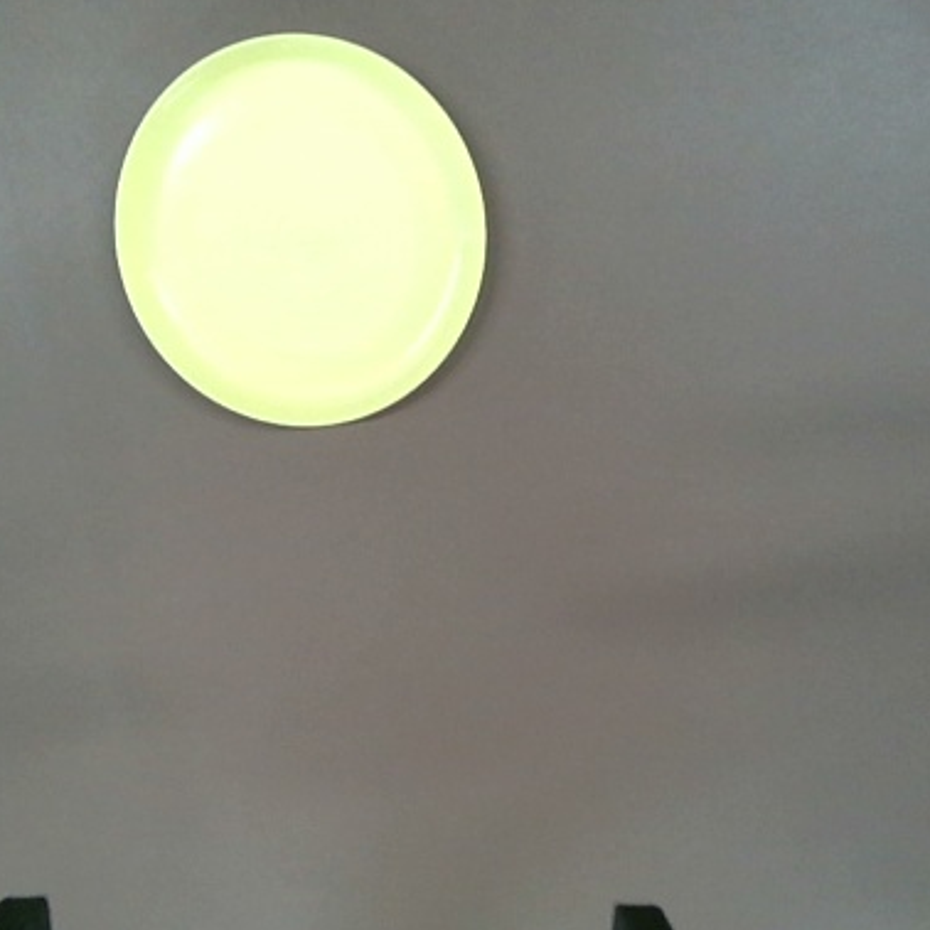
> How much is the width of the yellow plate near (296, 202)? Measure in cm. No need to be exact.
18 centimetres
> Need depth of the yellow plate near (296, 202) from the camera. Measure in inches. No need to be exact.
19 inches
